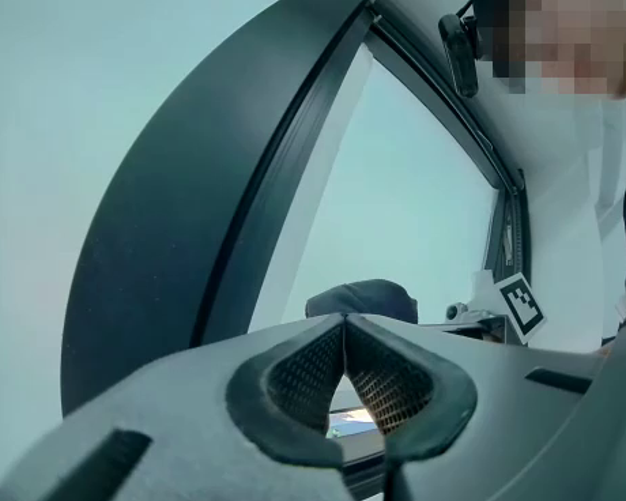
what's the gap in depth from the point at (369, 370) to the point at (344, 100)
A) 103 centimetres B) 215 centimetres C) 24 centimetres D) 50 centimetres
C)
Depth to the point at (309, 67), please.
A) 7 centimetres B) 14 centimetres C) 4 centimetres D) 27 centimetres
B)
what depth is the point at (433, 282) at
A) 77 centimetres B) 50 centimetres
B)
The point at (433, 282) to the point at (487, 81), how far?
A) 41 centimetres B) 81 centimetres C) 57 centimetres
C)
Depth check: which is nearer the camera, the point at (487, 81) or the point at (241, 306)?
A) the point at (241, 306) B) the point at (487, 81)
A)
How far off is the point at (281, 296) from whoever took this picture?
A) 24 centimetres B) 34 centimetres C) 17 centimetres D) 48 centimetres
B)
